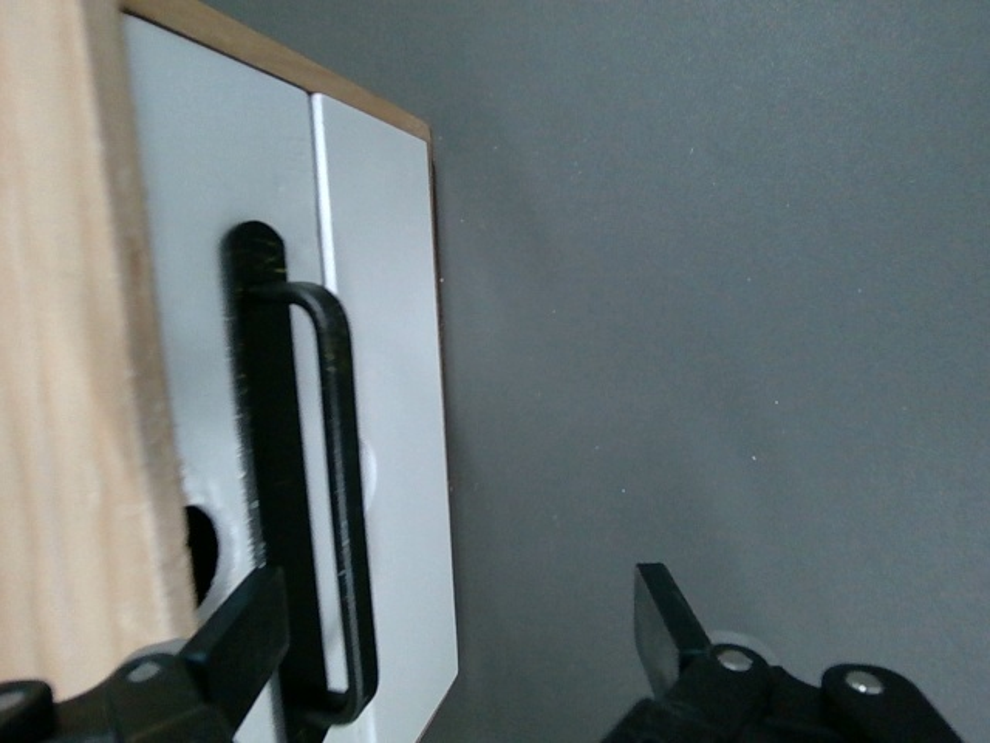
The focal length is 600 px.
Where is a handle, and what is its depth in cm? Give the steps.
Pixel: (263, 297)
Edges: (254, 483), (359, 473)
Apparent span = sqrt((359 - 254)**2 + (483 - 473)**2) = 105 px
True span ~ 3.6 cm
Depth = focal length * true span / apparent span = 600 * 3.6 / 105 = 20.6 cm
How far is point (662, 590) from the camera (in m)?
0.133
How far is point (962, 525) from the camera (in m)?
0.293
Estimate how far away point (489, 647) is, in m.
0.388
